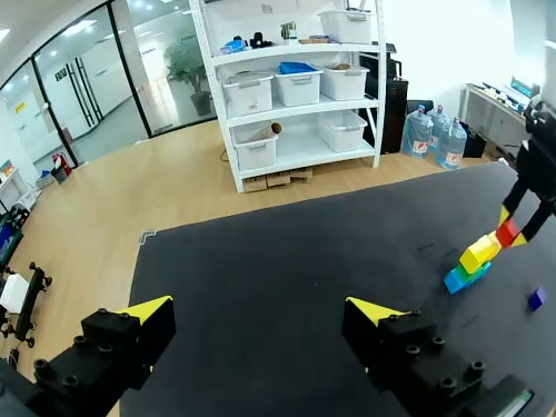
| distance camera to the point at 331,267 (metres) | 0.362 |
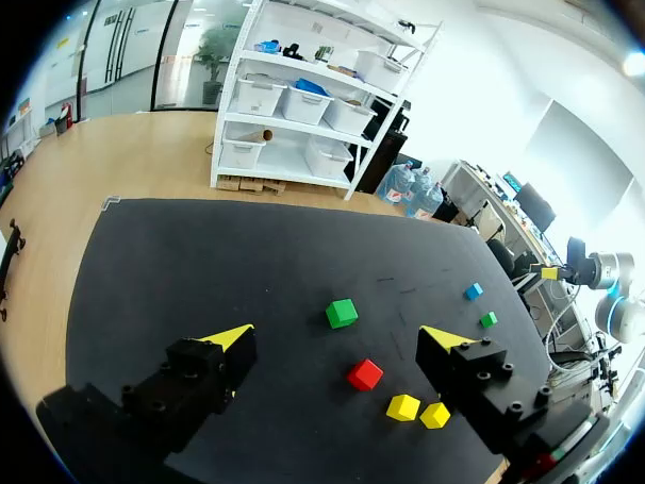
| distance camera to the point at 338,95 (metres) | 1.563 |
